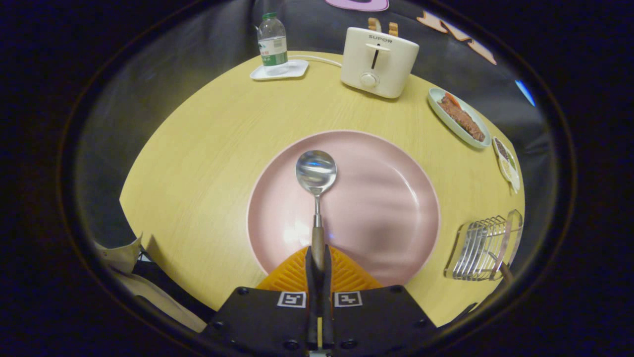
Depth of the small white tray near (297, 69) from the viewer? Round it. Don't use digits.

thirty centimetres

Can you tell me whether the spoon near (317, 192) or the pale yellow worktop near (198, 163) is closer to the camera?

the spoon

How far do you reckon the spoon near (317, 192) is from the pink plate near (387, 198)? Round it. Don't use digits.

eight centimetres

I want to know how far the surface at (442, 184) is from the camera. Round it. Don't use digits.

nineteen centimetres

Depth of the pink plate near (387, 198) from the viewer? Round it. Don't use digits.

eighteen centimetres

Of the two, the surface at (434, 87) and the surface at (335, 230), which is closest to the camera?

the surface at (335, 230)

